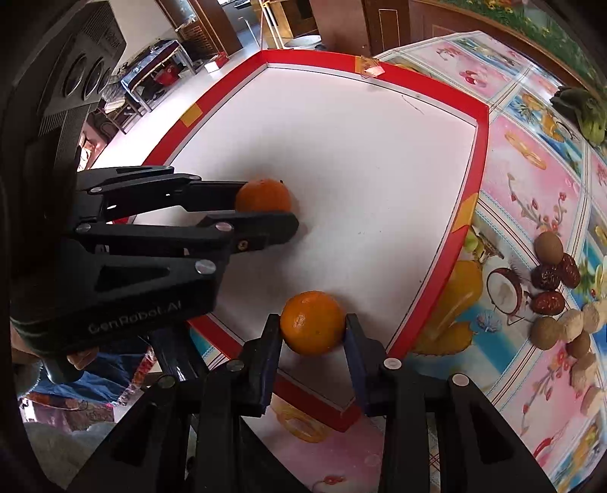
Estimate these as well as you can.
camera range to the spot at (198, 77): 2.153m.
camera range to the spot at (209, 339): 0.129m.
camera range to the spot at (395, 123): 0.156m.
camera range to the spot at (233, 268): 0.147m.
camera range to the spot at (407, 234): 0.131m.
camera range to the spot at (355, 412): 0.107m.
